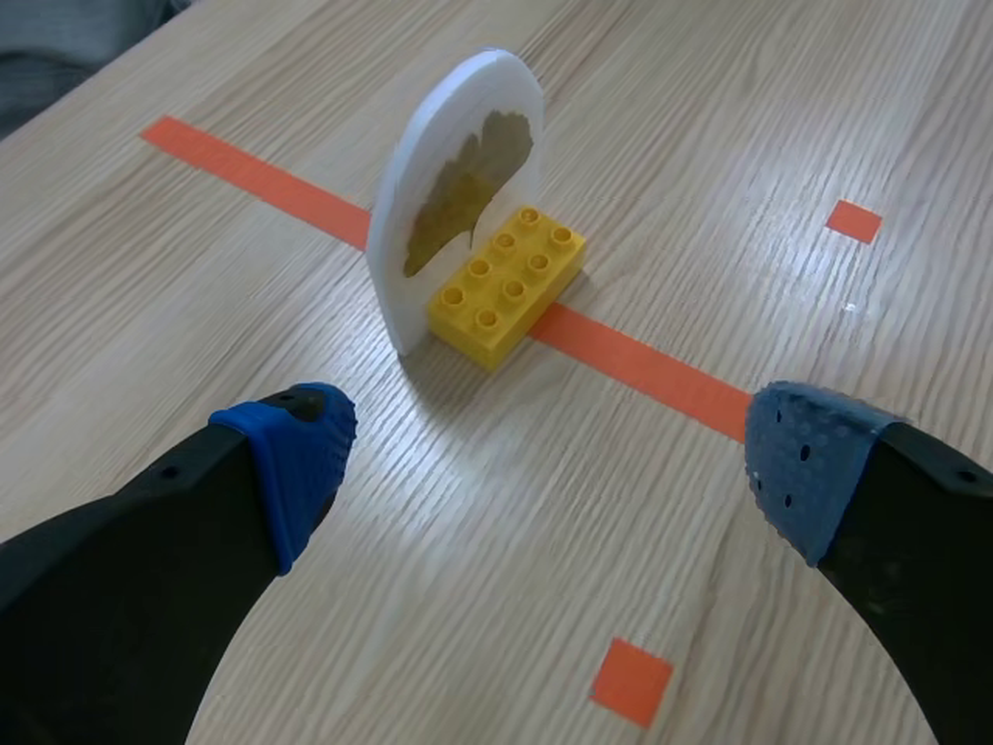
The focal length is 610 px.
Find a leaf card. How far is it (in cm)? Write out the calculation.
Pixel: (456, 202)
Endpoints: (374, 281), (534, 81)
Span in the image = sqrt((534 - 374)^2 + (281 - 81)^2) = 256 px
Actual span ≈ 8.4 cm
Depth = focal length * actual span / span in the image = 610 * 8.4 / 256 = 20.0 cm
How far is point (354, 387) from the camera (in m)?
0.238
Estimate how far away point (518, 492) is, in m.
0.215
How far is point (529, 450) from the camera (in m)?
0.222
